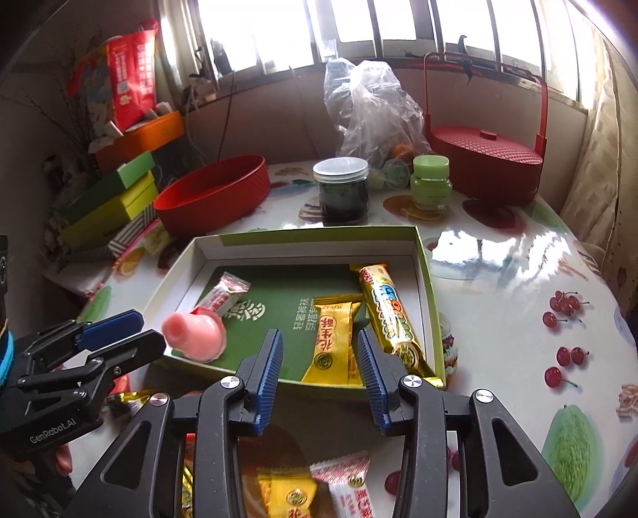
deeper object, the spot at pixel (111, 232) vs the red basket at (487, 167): spot at pixel (111, 232)
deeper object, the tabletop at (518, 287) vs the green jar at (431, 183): green jar
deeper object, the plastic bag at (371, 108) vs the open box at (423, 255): plastic bag
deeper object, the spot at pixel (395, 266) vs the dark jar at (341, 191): dark jar at (341, 191)
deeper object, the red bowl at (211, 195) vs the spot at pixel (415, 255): red bowl at (211, 195)
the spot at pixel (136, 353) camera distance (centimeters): 11
